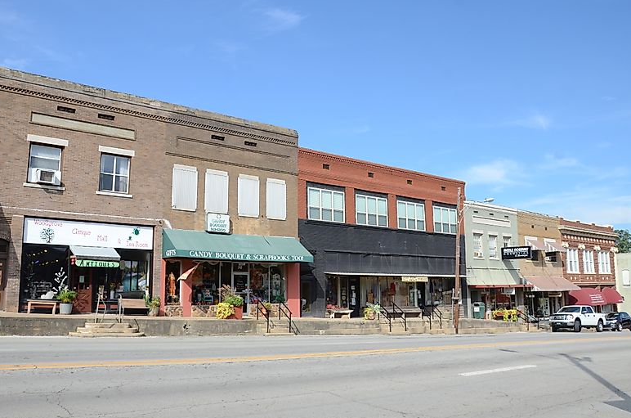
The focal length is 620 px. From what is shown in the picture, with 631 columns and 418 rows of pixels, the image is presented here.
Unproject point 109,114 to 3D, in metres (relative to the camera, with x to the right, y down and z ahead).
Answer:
(-9.12, -4.15, 27.08)

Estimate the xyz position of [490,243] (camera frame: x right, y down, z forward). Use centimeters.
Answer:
(1292, 254, 4593)

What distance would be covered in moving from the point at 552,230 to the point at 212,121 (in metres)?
34.1

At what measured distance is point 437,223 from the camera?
42022mm

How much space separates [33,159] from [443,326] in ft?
82.0

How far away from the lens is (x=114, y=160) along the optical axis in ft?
89.3

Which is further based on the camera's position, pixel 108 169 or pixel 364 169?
pixel 364 169

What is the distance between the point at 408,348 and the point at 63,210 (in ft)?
50.9

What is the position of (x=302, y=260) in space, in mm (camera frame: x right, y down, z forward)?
(-672, 2564, 30763)

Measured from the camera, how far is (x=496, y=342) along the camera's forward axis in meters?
22.8

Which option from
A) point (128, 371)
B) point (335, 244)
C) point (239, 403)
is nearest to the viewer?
point (239, 403)

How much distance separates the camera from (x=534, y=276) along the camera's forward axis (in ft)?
161

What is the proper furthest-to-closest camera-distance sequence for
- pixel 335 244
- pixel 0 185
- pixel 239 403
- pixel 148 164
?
1. pixel 335 244
2. pixel 148 164
3. pixel 0 185
4. pixel 239 403

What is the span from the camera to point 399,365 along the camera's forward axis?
46.3 feet

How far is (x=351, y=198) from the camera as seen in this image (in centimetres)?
3641

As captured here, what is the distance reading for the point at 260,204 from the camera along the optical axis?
31679mm

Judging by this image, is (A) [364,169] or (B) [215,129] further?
(A) [364,169]

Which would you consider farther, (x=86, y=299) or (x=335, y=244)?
(x=335, y=244)

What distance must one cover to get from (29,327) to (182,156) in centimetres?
1104

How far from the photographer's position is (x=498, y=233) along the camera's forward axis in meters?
46.8

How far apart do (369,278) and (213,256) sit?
1255 cm

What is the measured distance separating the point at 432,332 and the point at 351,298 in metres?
4.99

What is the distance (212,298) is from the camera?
29485 millimetres
